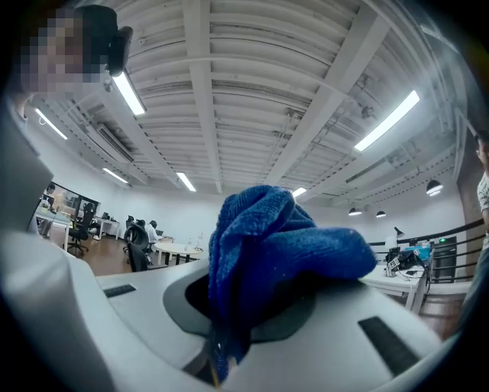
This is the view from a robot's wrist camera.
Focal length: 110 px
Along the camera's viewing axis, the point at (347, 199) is 11.0 feet out.
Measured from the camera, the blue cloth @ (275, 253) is 0.2 feet away.
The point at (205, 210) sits 12.3 feet from the camera.
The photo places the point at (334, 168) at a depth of 8.4 feet.
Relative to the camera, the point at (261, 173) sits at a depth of 10.7 feet.
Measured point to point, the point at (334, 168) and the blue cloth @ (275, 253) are 11.6 feet apart.
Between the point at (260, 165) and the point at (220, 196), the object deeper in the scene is the point at (220, 196).
